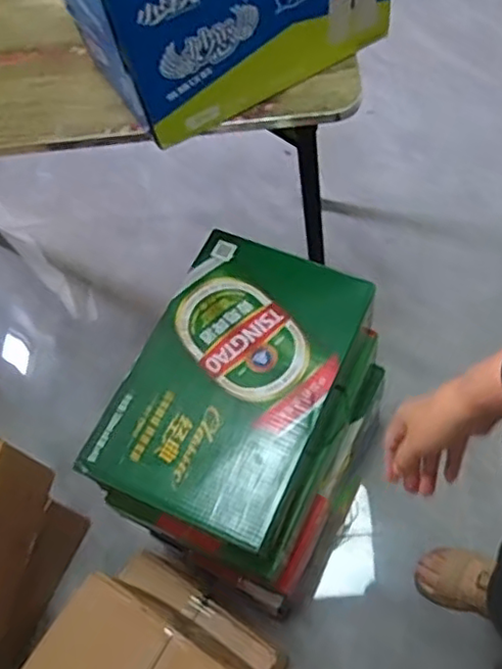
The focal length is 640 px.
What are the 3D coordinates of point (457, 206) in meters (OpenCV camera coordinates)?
(0.524, -0.325, 1.577)

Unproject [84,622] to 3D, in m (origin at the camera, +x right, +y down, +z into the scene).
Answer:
(-0.215, 0.376, 0.889)

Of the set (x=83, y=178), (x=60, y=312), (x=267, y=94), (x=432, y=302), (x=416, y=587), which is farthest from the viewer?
(x=60, y=312)

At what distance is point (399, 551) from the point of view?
1211mm

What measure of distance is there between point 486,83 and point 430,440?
1546mm

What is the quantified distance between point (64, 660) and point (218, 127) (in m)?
0.712

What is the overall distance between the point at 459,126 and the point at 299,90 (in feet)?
3.416

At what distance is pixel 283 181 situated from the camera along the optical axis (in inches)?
64.69

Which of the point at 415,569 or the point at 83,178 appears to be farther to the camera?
the point at 83,178

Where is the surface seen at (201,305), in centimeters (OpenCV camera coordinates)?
(-7.0, -4.3, 94.9)

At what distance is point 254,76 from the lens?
795mm

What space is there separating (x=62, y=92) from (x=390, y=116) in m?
1.098

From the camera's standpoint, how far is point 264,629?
4.052ft

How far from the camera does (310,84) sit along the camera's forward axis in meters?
0.808

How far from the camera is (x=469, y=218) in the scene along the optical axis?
1559 mm

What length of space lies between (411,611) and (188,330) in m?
0.690

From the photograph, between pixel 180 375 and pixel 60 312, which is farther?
pixel 60 312

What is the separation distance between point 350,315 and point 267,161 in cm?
88.2

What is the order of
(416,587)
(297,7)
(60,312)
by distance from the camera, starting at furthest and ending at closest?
(60,312)
(416,587)
(297,7)

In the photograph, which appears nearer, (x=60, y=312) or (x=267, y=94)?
(x=267, y=94)

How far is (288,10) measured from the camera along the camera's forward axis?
2.372 ft

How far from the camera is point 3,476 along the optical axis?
1.051m

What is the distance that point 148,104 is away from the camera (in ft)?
2.423
